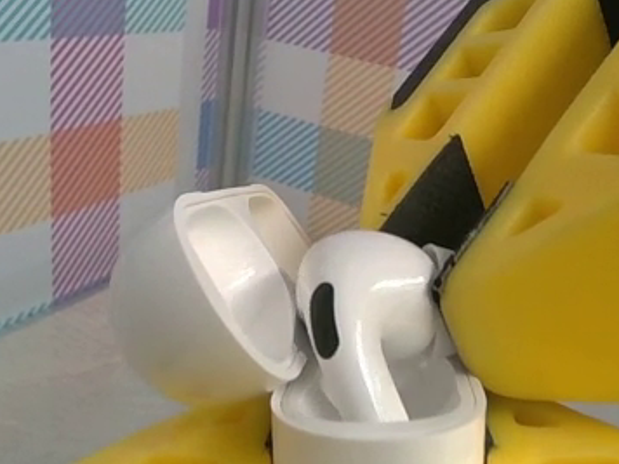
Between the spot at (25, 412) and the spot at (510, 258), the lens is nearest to the spot at (510, 258).
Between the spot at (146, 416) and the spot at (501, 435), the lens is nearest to the spot at (501, 435).
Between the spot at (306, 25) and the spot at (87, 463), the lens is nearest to the spot at (87, 463).
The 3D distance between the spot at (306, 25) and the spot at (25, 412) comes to 496 mm.
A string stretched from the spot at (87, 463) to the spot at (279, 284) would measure 27 mm.
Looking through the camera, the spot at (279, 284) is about 83 mm away.
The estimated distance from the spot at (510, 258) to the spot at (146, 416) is 537 mm.
